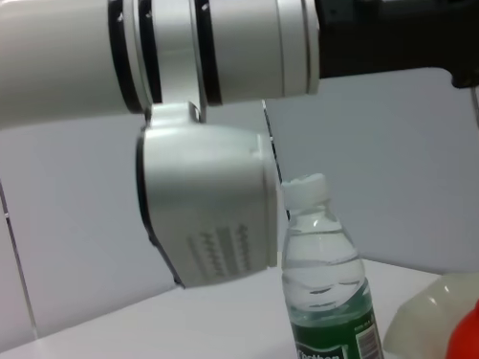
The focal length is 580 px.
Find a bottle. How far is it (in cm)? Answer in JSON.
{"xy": [326, 282], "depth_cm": 39.0}
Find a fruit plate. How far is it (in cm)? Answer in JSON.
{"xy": [427, 321], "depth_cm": 45.2}
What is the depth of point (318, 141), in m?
0.83
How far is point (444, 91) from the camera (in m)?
0.61
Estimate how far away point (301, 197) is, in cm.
39.7
